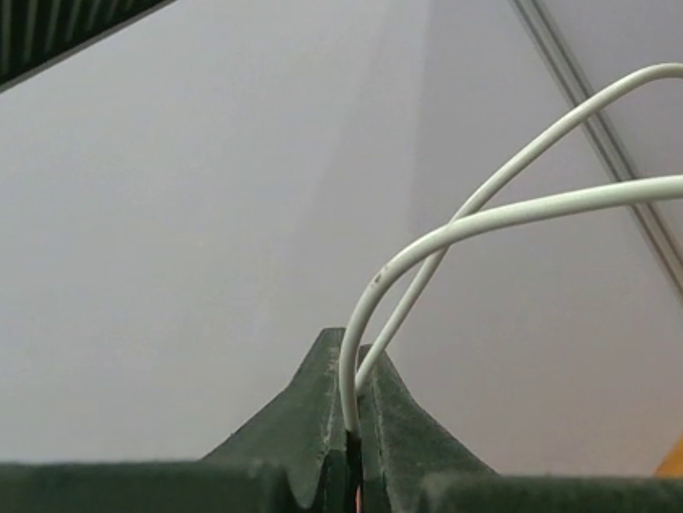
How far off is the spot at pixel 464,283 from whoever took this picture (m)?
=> approximately 0.95 metres
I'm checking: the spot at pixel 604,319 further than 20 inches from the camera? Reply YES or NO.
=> YES
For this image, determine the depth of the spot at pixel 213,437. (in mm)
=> approximately 781 millimetres
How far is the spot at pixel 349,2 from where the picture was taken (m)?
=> approximately 0.92 metres
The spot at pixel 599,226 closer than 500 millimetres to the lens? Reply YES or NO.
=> NO
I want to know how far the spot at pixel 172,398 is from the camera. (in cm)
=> approximately 77 centimetres
